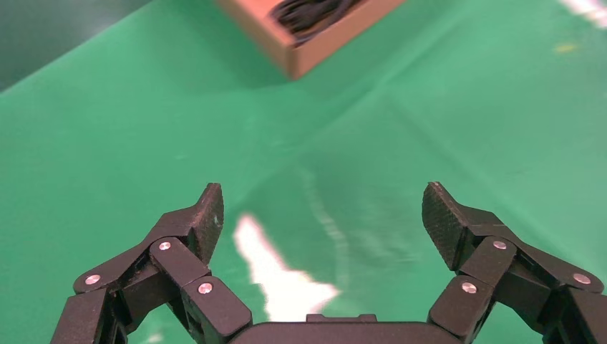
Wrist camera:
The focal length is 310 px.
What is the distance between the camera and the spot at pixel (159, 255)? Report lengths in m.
0.099

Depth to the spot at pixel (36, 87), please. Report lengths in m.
0.318

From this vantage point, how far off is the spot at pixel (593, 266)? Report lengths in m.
0.268

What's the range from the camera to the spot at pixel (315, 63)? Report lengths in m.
0.317

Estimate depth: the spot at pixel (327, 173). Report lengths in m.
0.291

